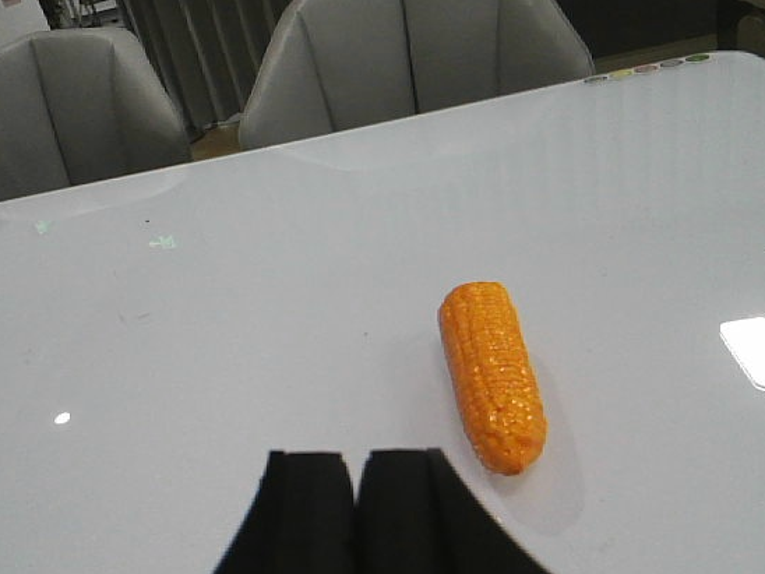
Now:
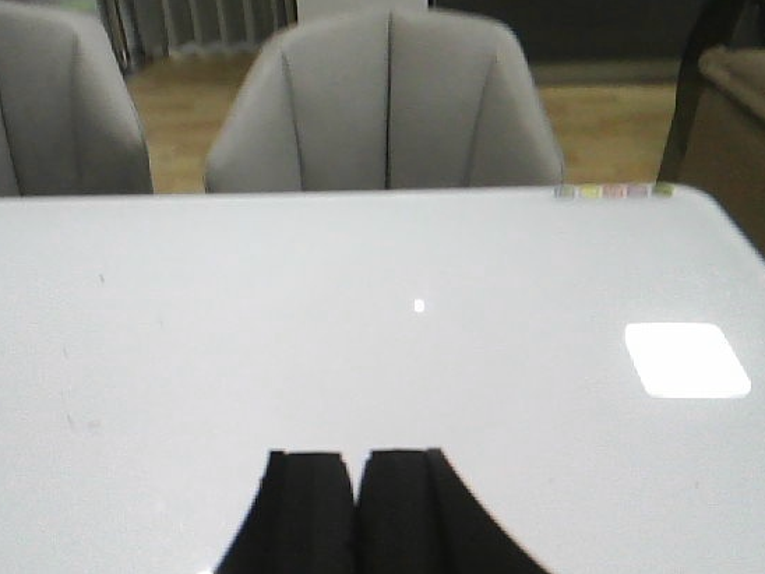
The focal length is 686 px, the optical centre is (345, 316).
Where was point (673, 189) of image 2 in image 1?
[710, 54]
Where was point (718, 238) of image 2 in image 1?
[763, 71]
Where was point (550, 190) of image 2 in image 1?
[581, 82]
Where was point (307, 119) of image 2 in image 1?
[330, 69]
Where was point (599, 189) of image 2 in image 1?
[631, 71]
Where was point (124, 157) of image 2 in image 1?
[166, 144]
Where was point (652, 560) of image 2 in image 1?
[725, 302]
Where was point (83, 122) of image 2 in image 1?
[126, 123]
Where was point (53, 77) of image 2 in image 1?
[96, 88]
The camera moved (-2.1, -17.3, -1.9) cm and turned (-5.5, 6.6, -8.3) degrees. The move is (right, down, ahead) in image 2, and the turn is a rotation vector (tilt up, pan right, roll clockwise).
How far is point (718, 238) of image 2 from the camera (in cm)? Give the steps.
Match in image 1: (763, 71)
Lens distortion: small
With the camera's turn undone = (763, 71) rotated by (5.5, -6.6, 8.3) degrees = (707, 69)
Parallax in y = 69 - 238 = -169 px
Pixels from centre = 69 - 316 = -247 px
Depth = (focal length * move down - pixels from centre * move ahead) / parallax = (686 * (-17.3) - (-247) * (-1.9)) / (-169) = (-11867.8 - 469.3) / (-169) = -12337.1 / (-169) = 73.0 cm
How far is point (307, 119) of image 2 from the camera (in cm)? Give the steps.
Match in image 1: (330, 69)
Lens distortion: small
With the camera's turn undone = (330, 69) rotated by (5.5, -6.6, 8.3) degrees = (291, -15)
Parallax in y = -15 - 119 = -134 px
Pixels from centre = -15 - 316 = -331 px
Depth = (focal length * move down - pixels from centre * move ahead) / parallax = (686 * (-17.3) - (-331) * (-1.9)) / (-134) = (-11867.8 - 628.9) / (-134) = -12496.7 / (-134) = 93.3 cm
